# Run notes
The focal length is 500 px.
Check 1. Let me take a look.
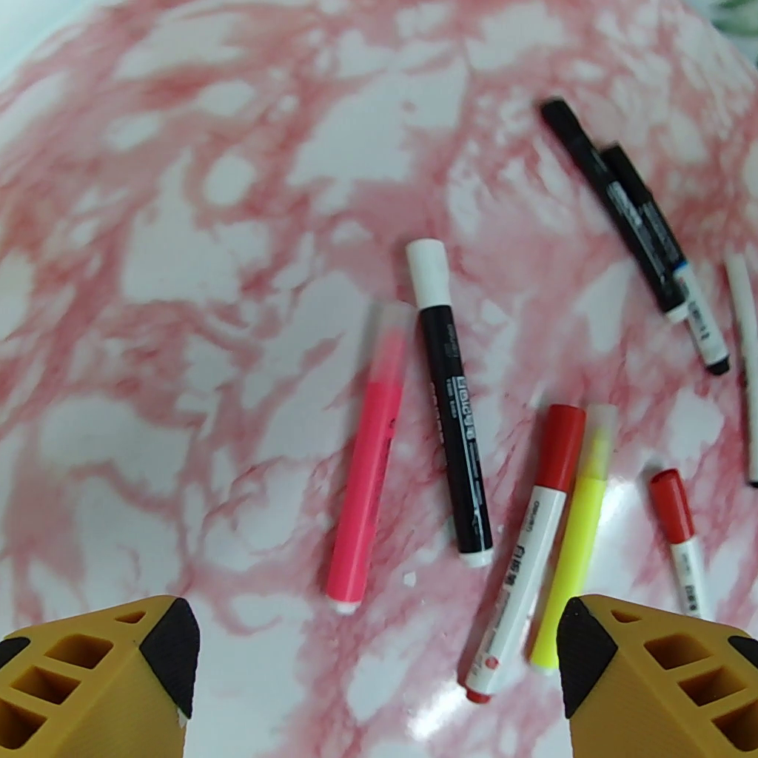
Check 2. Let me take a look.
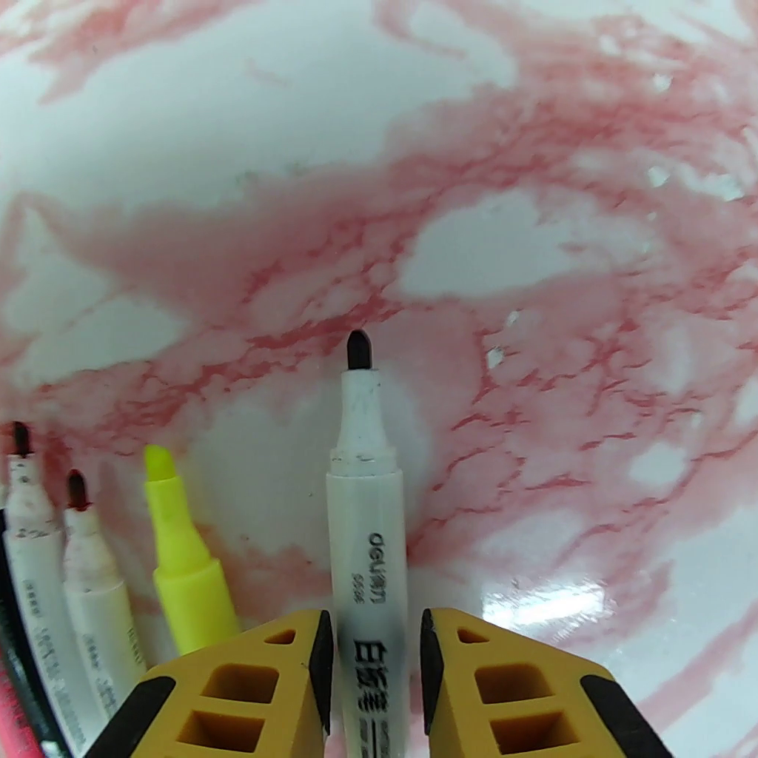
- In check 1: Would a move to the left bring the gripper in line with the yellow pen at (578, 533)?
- no
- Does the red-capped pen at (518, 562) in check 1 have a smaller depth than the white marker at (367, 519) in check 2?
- no
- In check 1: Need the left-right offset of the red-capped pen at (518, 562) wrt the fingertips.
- 0.071 metres to the right
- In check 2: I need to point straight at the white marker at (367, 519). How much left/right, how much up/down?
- 0.004 metres to the right, 0.020 metres up
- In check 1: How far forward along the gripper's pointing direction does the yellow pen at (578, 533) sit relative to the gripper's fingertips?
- 0.086 metres
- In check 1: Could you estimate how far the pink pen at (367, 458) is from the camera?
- 0.203 metres
